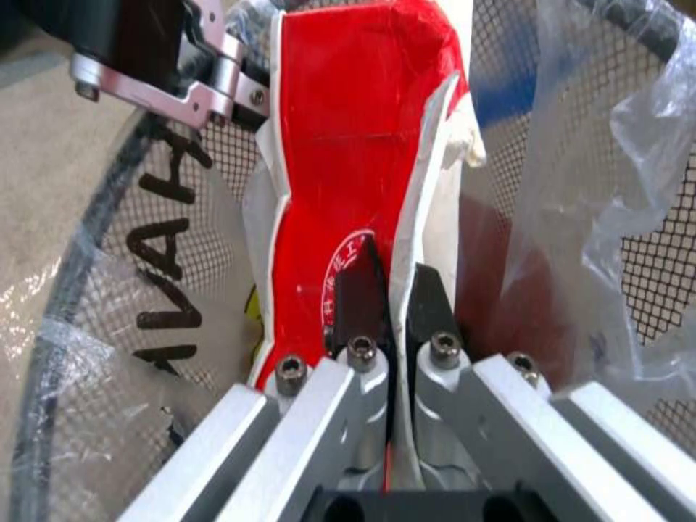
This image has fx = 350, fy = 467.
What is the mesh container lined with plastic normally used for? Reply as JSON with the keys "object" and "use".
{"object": "mesh container lined with plastic", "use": "holding rubbish until it is thrown out"}
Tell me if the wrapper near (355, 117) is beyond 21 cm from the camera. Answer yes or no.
No.
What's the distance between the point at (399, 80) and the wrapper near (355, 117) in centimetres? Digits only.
1.8
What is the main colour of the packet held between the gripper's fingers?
The packet is mainly red.
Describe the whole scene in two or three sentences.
A gripper with metal fingers and black tips reaches into a round mesh container lined with clear plastic. A crumpled packet stands upright between the fingertips, and large dark letters are visible on the side of the container. A pale, speckled floor shows at the left.
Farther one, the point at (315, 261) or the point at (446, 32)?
point at (315, 261)
